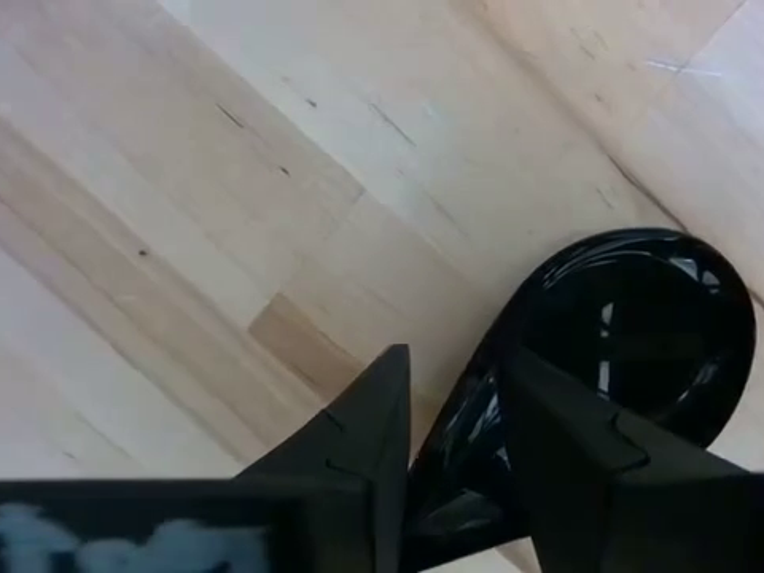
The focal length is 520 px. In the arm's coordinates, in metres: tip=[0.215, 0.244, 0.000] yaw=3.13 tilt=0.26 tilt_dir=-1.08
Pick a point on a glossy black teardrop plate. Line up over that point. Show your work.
Glossy black teardrop plate: pixel (627, 358)
Going straight down, the gripper lands at: (467, 371)
Offset right in the image ≈ 0.032 m
Offset up in the image ≈ 0.004 m
Image right, in the arm's axes = (cos(yaw), sin(yaw)) = (cos(3.13), sin(3.13)) = (-1.000, 0.012)
Image up, in the arm's axes = (-sin(yaw), cos(yaw)) = (-0.012, -1.000)
Move = offset right × image right + offset up × image up = 0.032 × (-1.000, 0.012) + 0.004 × (-0.012, -1.000) = (-0.032, -0.004) m
Target = tip + move = (0.215, 0.244) + (-0.032, -0.004) = (0.183, 0.240) m
Distance to move = √((-0.032)² + (-0.004)²) = 0.032 m
Already lined up (within 0.02 m)? 0.032 ≥ 0.02, so no
